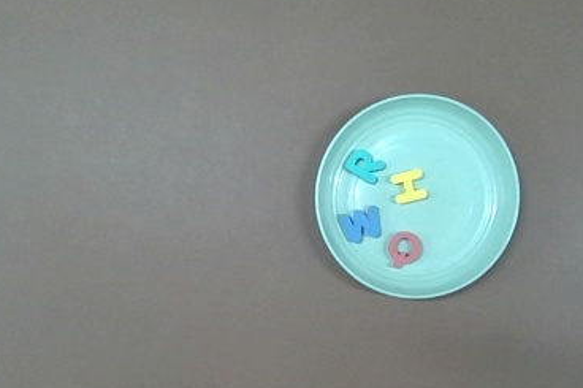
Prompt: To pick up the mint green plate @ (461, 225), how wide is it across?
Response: approx. 19.9 cm

